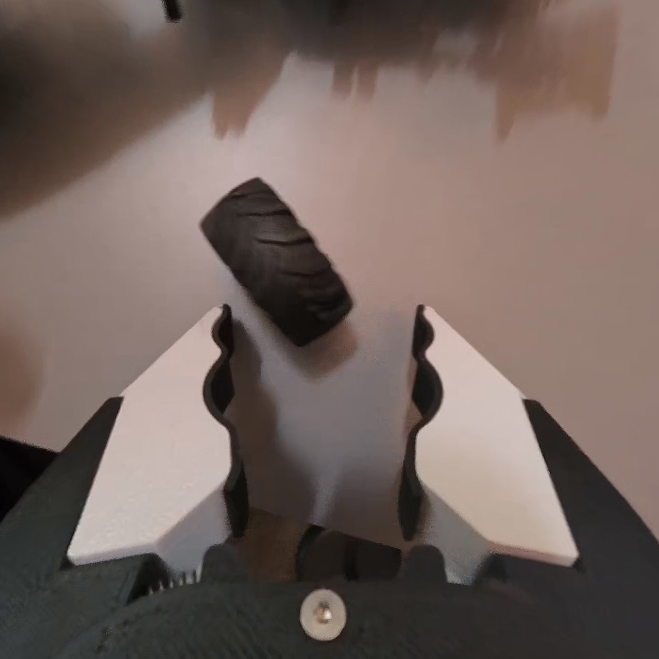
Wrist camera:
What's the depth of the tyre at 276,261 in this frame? Depth: 11.9 centimeters.
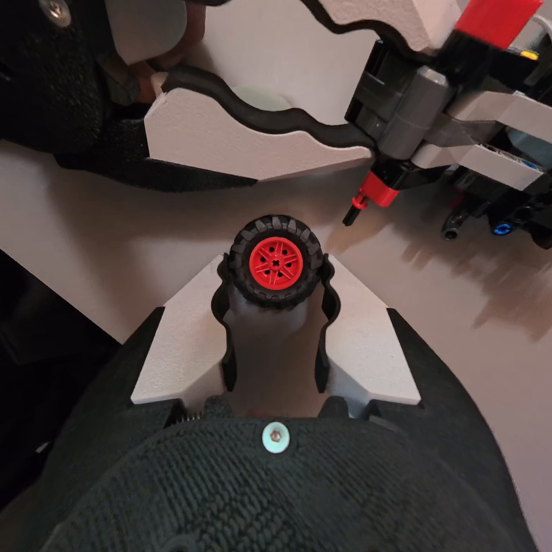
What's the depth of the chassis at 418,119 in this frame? Depth: 7.2 centimeters.
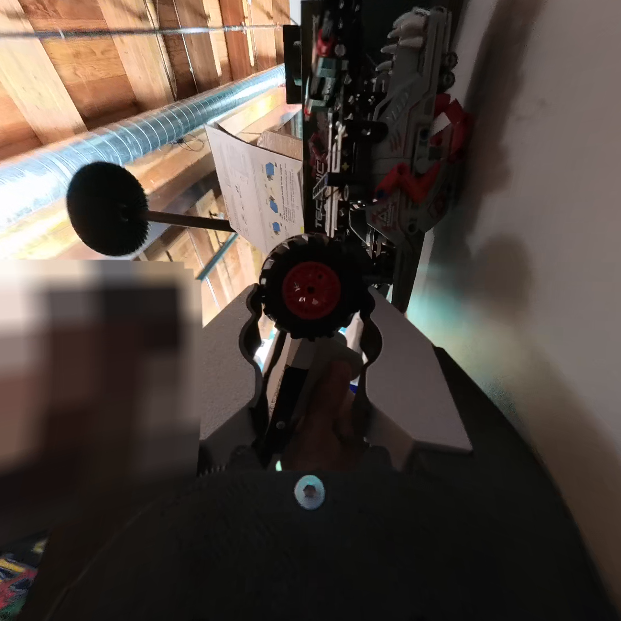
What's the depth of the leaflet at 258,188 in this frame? Depth: 59.2 centimeters.
